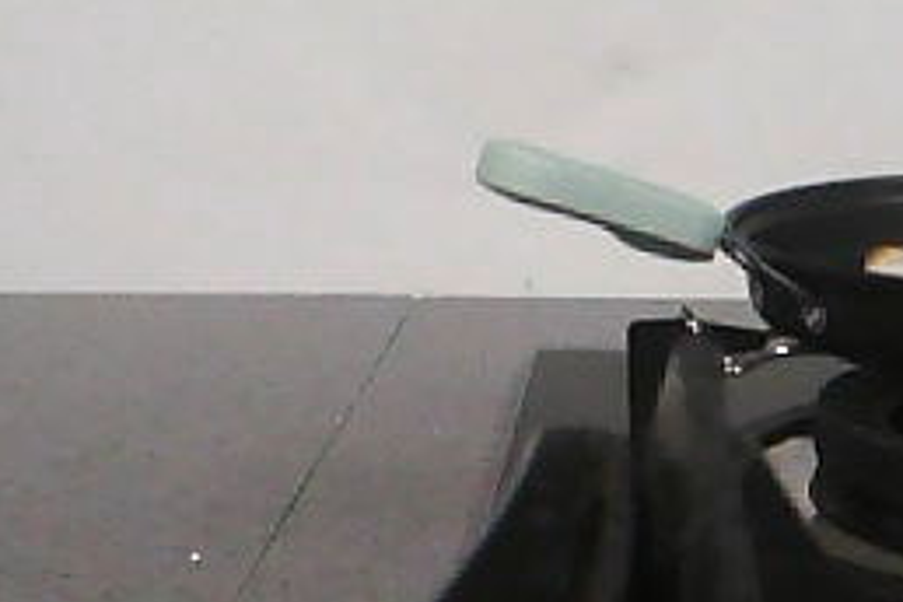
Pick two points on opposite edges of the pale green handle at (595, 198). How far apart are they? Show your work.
Real size ≈ 6.1 cm
Edges: (482, 160), (717, 239)
Apparent size = sqrt((717 - 482)^2 + (239 - 160)^2) = 248 px
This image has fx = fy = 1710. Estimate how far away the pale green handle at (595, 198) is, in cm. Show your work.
Distance from the camera = focal length * real size / apparent size = 1710 * 6.1 / 248 = 42.1 cm
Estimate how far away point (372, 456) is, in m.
0.56
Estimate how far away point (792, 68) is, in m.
0.74
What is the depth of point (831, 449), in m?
0.47
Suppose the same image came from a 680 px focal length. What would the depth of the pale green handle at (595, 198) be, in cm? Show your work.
Distance from the camera = focal length * real size / apparent size = 680 * 6.1 / 248 = 16.7 cm
